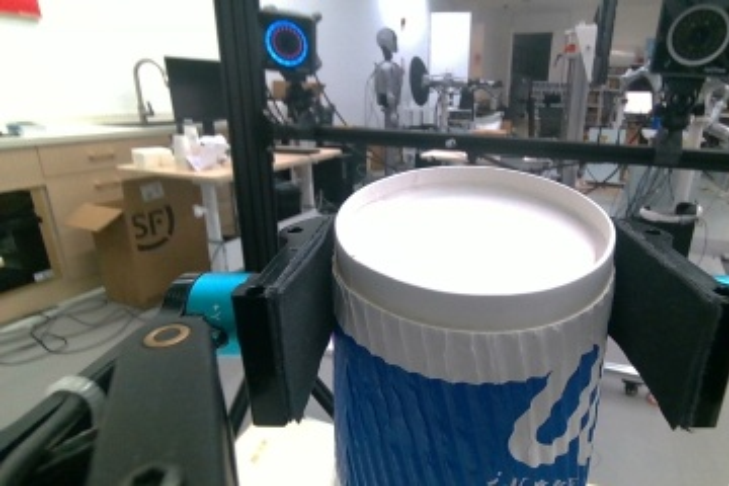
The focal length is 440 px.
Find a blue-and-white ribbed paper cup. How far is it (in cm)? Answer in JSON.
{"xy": [474, 256], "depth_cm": 8.6}
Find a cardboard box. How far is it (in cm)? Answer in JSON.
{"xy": [146, 227], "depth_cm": 212.3}
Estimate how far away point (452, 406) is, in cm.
7.3
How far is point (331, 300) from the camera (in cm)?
9.3
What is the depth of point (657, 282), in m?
0.081
